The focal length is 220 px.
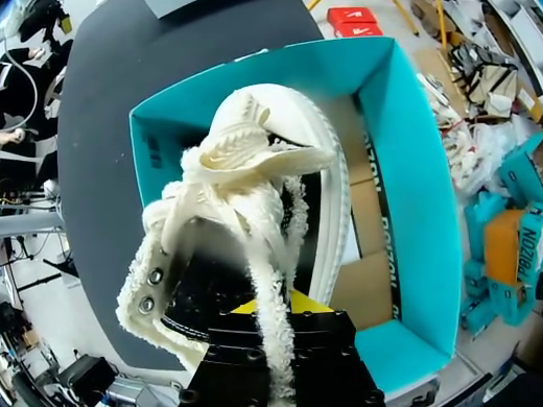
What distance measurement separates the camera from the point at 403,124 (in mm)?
205

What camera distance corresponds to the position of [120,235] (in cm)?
34.8

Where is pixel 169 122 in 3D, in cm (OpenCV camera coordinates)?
(-12.4, -9.8, 23.5)

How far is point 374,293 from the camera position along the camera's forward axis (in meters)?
0.311

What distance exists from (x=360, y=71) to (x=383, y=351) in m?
0.391

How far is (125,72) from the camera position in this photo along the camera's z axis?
0.341 m

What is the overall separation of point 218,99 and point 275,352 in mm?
241

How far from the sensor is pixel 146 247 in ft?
0.305

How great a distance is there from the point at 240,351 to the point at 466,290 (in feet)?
5.086

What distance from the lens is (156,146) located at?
8.57 inches

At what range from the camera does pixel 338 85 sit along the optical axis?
259 mm

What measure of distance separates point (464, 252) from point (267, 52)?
4.511 feet

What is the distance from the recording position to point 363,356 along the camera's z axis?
251mm

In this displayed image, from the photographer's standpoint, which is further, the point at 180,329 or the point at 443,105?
the point at 443,105

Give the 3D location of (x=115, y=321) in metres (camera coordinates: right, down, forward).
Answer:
(-0.368, 0.267, 0.360)

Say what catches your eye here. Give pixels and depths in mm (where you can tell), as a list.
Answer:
- shoe (263,164)
- teal box (408,173): 221 mm

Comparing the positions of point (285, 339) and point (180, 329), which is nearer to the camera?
point (285, 339)

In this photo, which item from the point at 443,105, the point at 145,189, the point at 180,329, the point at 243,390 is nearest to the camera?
the point at 243,390
